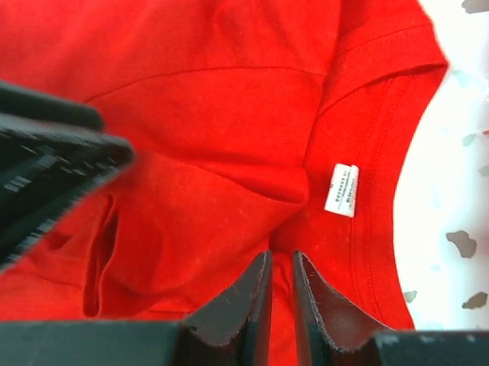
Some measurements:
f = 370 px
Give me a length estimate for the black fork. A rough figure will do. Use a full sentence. I don't see any black fork in this image.
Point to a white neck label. (342, 190)
